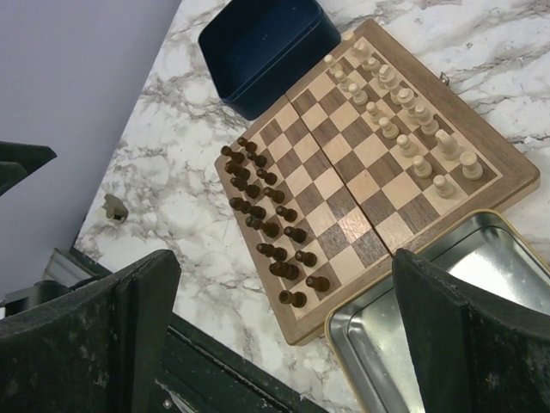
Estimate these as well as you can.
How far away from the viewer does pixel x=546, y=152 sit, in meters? approx. 0.321 m
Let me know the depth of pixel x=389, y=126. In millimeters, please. approx. 377 mm
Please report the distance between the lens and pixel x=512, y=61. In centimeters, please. approx. 36.4 cm
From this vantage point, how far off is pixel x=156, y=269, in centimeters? approx. 12.8 cm
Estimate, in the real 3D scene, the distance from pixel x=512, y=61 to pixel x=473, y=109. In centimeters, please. approx. 7.5 cm
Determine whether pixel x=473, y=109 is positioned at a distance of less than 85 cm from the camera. yes
